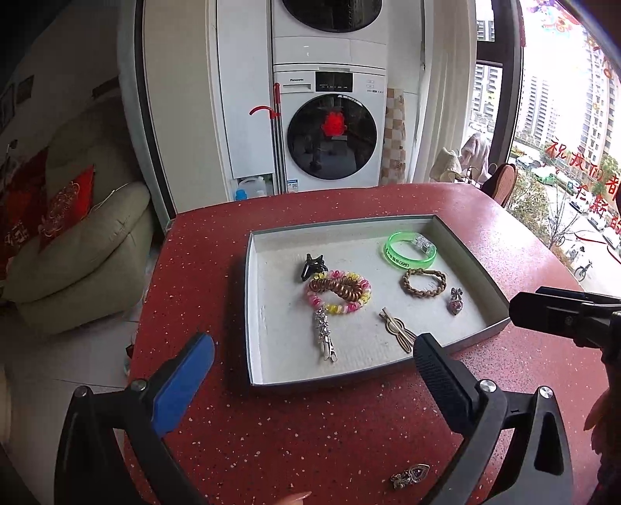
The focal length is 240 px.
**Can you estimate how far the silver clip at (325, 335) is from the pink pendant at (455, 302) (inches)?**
6 inches.

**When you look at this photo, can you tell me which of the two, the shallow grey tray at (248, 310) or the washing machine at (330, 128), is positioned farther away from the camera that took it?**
The washing machine.

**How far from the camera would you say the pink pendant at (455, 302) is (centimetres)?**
25 centimetres.

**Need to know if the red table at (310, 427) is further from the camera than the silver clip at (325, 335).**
No.

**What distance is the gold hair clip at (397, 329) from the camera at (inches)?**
9 inches.

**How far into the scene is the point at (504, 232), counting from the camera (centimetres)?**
38 centimetres.

